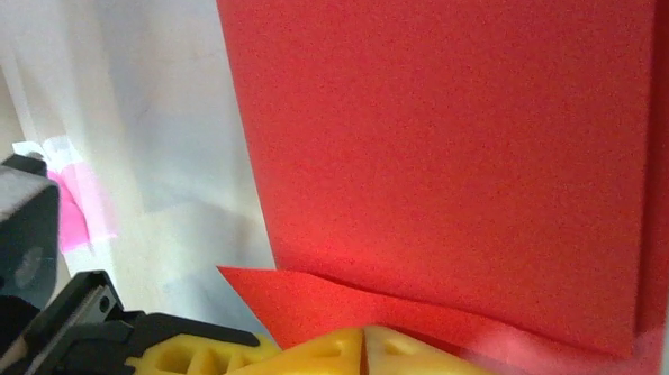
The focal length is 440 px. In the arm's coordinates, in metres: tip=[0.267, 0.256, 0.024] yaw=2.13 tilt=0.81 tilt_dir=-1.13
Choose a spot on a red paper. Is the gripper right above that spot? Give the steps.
Red paper: at (443, 78)
Going straight down, the gripper lands at: (400, 324)
Gap right in the picture ~ 0.007 m
Gap up in the picture ~ 0.056 m
Picture right, in the arm's axes = (cos(yaw), sin(yaw)) = (cos(2.13), sin(2.13)) = (-0.531, 0.848)
Picture up, in the arm's axes = (-sin(yaw), cos(yaw)) = (-0.848, -0.531)
Move = gap right * picture right + gap up * picture up = 0.007 * (-0.531, 0.848) + 0.056 * (-0.848, -0.531) = (-0.051, -0.024) m
Goal = tip + move = (0.267, 0.256) + (-0.051, -0.024) = (0.216, 0.232) m
Length of the move = sqrt((-0.051)**2 + (-0.024)**2) = 0.056 m
Lined up (within 0.02 m)? 0.056 >= 0.02, so no
